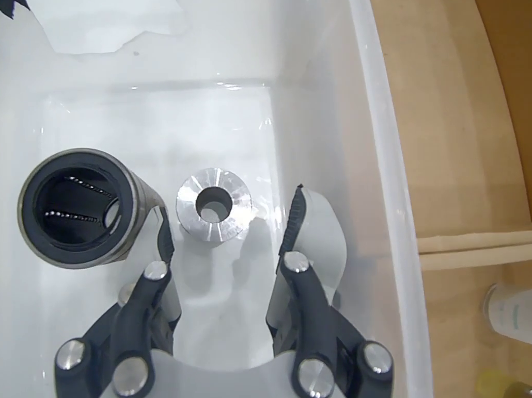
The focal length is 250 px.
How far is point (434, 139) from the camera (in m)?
0.191
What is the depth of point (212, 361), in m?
0.163
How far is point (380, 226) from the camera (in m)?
0.087
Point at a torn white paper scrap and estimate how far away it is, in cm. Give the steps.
Position in the image: (98, 2)
Edge pixels: (30, 7), (178, 4)
Size in the image = √((178 − 30)² + (7 − 4)²) = 148 px
Physical size ≈ 7.3 cm
Depth = focal length × physical size ÷ size in the image = 250 × 7.3 ÷ 148 = 12.3 cm
